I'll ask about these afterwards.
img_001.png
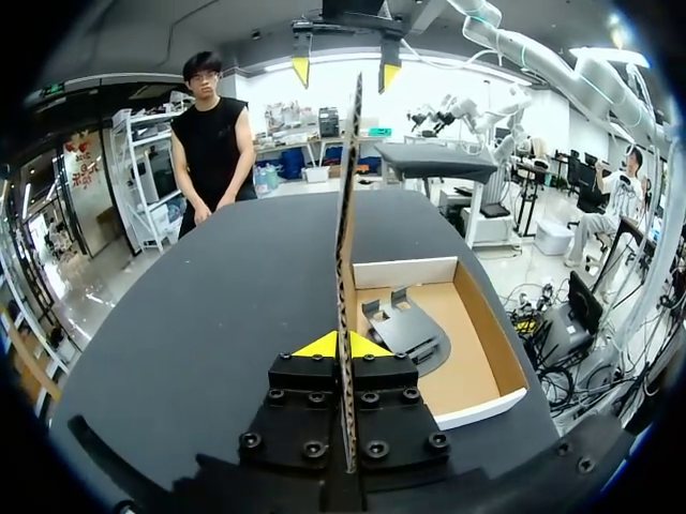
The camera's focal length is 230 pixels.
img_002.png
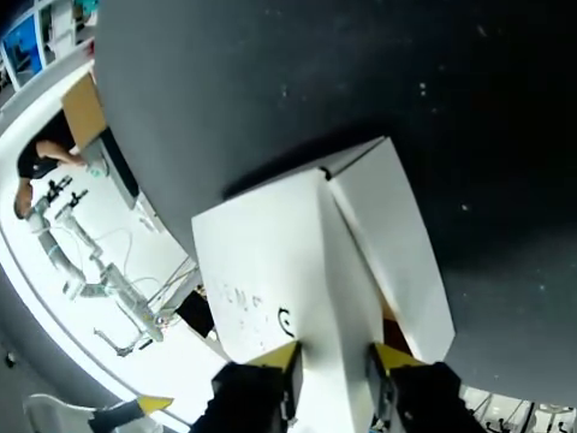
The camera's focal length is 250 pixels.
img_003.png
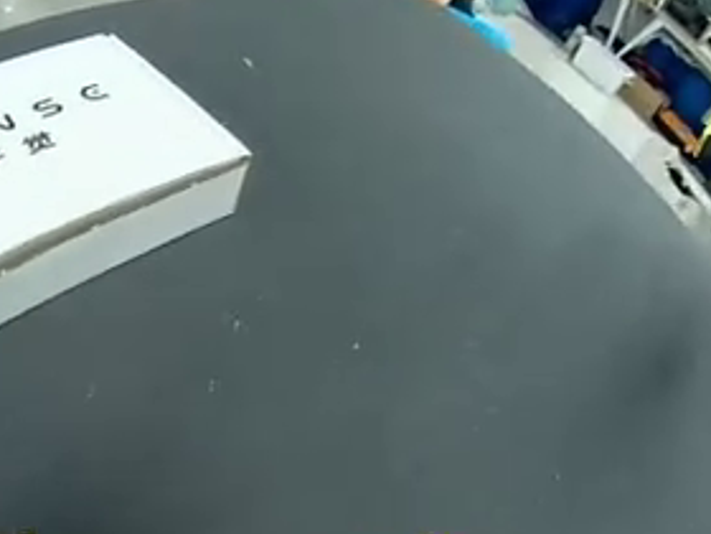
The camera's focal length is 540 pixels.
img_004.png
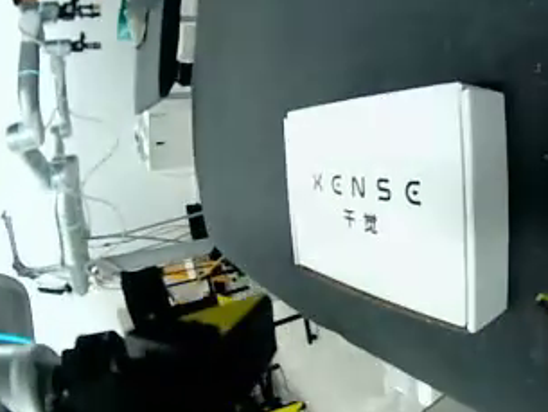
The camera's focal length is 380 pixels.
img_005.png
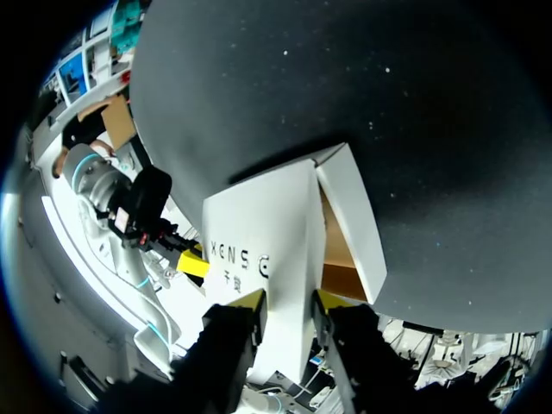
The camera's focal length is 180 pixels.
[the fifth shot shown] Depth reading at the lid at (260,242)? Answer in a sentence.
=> It's about 0.132m away.
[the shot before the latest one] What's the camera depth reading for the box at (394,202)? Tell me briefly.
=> 0.234m, roughly.
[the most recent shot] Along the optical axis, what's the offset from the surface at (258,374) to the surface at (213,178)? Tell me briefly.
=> Looks like -3.259m.
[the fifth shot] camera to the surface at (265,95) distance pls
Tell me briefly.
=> About 0.120m from the camera.
